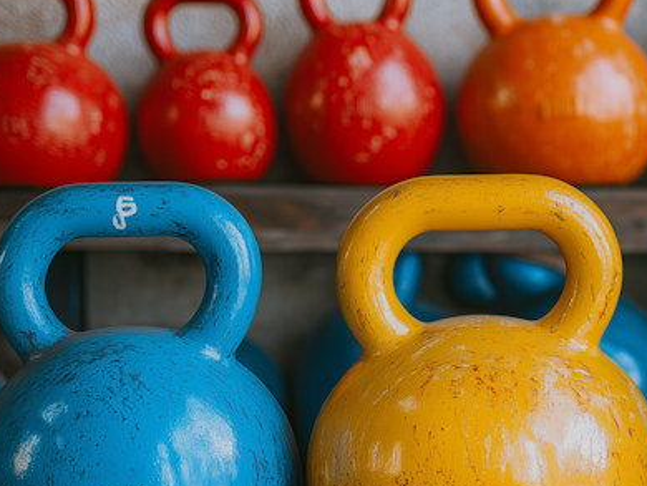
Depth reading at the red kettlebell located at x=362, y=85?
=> 1.320 meters
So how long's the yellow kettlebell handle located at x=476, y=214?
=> 0.174 meters
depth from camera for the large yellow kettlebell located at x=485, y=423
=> 0.875 meters
